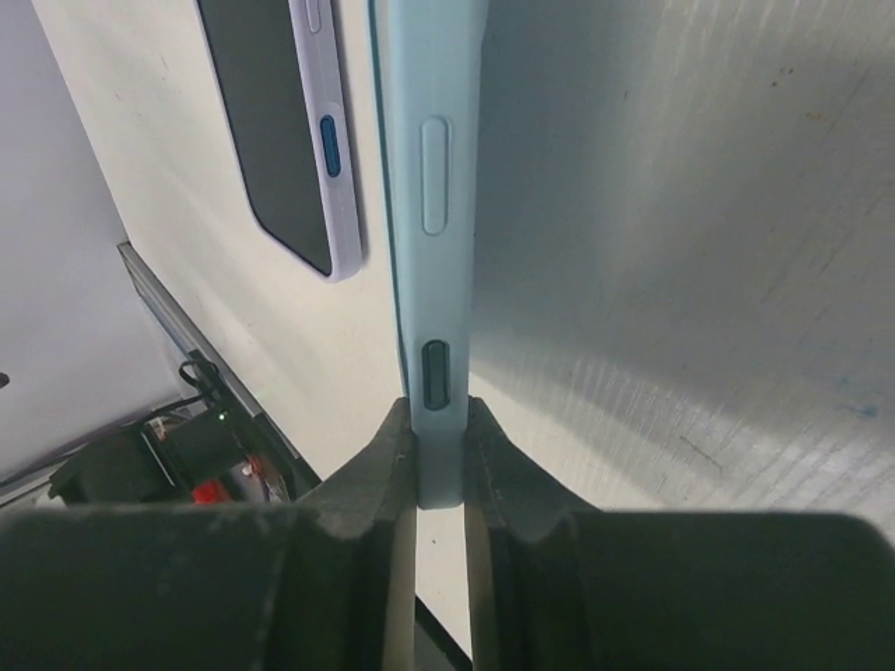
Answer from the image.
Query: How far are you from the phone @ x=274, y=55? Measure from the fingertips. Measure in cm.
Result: 11.6 centimetres
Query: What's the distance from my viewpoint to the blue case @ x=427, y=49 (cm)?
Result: 7.2 centimetres
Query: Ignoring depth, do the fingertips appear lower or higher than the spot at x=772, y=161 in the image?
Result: lower
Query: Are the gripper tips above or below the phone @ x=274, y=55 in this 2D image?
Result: below
